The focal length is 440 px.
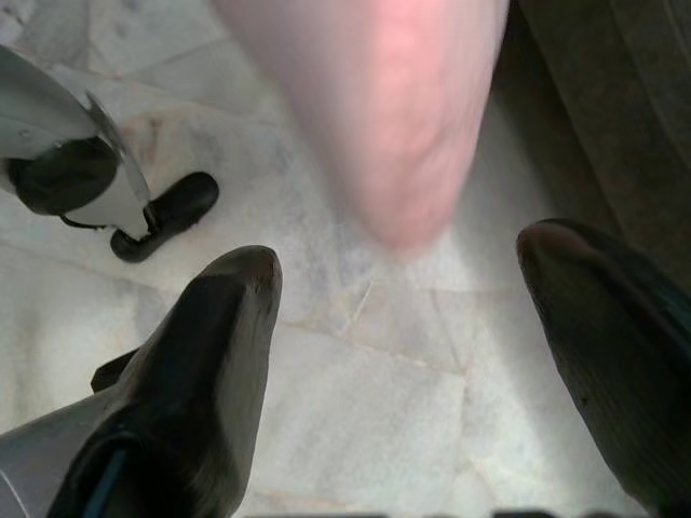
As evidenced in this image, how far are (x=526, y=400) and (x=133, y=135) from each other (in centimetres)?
77.7

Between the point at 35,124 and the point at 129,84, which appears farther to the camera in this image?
the point at 129,84

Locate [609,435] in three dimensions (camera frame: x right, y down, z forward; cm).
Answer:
(4.5, 3.2, 7.3)

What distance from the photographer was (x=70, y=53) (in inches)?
28.93

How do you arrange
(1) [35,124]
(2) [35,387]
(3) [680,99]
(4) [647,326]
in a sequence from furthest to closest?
1. (2) [35,387]
2. (3) [680,99]
3. (1) [35,124]
4. (4) [647,326]

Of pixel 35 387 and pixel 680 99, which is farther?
pixel 35 387

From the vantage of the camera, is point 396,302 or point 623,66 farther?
point 396,302

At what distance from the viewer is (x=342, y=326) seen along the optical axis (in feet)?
2.29

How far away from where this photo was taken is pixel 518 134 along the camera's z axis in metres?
0.82

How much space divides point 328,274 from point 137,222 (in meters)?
0.29

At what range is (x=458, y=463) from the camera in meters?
0.70

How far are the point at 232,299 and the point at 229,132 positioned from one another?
0.69 m

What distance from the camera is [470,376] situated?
710 millimetres

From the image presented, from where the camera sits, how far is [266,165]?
71.0 cm

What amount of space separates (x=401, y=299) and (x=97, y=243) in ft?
1.62

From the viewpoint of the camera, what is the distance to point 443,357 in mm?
709

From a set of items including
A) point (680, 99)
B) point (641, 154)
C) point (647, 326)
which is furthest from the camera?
point (641, 154)

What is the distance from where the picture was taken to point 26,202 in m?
0.36

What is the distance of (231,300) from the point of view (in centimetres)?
6.9

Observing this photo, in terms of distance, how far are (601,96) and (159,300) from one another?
2.183 ft

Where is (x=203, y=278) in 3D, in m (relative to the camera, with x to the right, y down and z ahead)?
(-0.025, 0.005, 0.075)

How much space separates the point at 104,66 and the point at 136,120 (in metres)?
0.11

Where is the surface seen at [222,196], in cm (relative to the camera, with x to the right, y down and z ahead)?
(-19.8, -8.4, 70.3)
